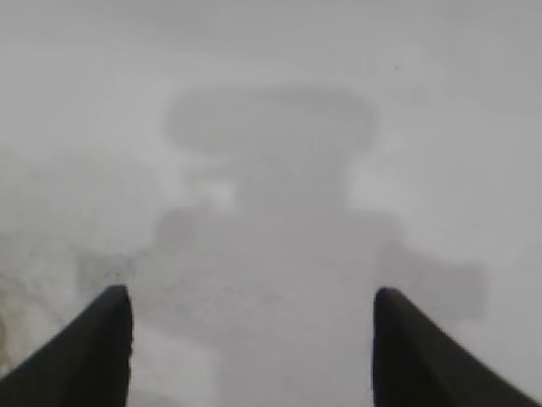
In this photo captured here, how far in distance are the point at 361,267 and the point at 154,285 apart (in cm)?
8.5

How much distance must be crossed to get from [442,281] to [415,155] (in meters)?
0.051

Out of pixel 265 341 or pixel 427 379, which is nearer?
pixel 427 379

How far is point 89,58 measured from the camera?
0.796 feet

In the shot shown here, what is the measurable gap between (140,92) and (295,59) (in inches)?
2.57

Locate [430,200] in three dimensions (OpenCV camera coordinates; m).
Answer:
(0.064, -0.002, 0.241)

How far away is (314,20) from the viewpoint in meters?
0.241

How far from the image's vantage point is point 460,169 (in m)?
0.241

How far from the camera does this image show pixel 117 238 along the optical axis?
0.243m

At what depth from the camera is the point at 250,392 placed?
0.244 m

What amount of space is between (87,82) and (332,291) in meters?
0.132

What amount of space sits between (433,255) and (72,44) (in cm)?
17.1

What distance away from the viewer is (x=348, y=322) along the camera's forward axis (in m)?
0.243

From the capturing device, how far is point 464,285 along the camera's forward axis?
242 millimetres

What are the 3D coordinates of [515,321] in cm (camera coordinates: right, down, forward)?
(9.7, 4.6, 24.2)

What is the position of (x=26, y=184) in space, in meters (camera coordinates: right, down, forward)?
(-0.101, -0.008, 0.244)

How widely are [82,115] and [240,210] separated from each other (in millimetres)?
76

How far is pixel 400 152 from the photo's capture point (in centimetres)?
24.1

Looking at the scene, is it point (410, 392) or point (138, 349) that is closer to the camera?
point (410, 392)

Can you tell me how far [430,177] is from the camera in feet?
0.791
